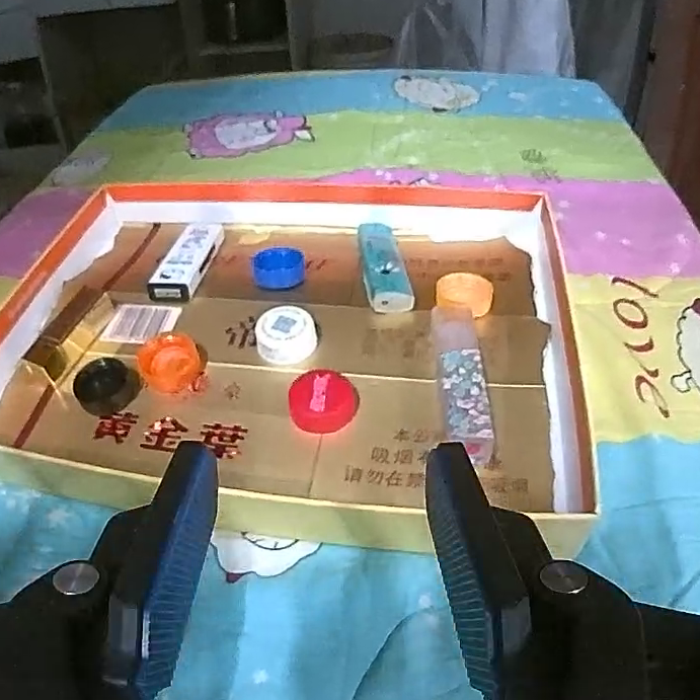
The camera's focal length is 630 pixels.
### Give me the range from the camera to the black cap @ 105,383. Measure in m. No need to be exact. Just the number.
0.29

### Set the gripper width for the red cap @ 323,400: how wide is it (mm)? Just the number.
33

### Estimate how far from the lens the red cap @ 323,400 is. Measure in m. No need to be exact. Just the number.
0.27

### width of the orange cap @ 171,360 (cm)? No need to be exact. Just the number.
3

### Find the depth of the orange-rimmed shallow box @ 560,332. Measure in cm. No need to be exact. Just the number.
29

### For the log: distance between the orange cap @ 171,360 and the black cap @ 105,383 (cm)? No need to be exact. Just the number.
4

